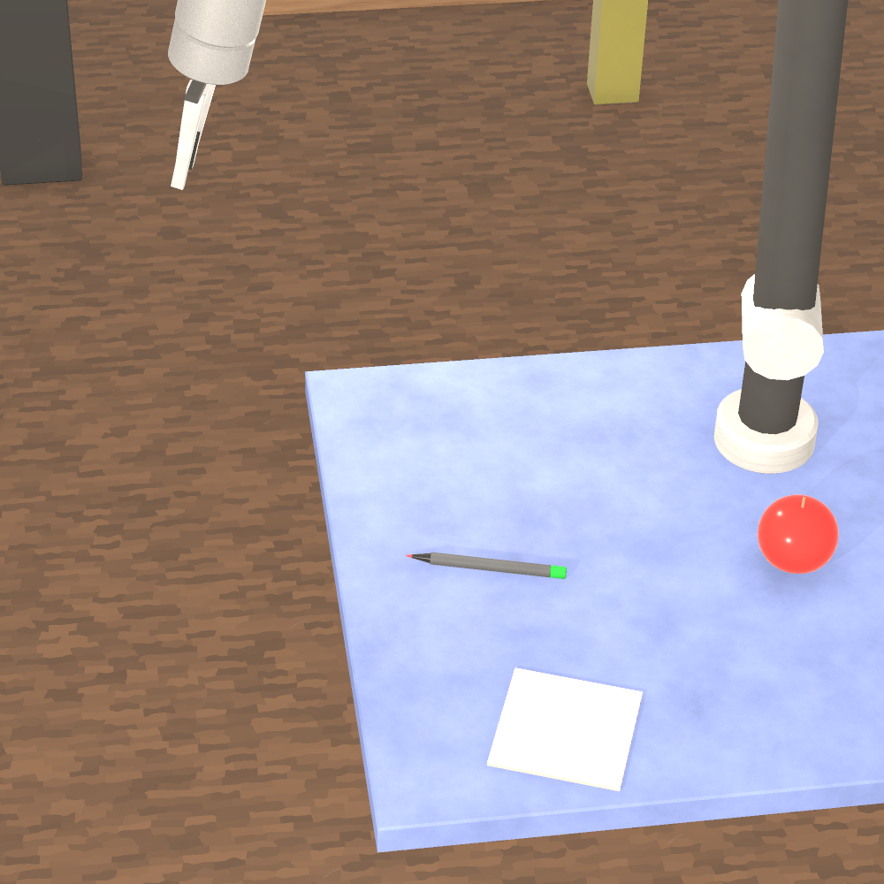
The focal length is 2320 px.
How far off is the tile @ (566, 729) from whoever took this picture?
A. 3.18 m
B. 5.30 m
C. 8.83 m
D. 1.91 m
D
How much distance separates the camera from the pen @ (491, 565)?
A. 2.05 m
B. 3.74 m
A
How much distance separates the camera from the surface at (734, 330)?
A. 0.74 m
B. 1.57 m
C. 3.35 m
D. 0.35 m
C
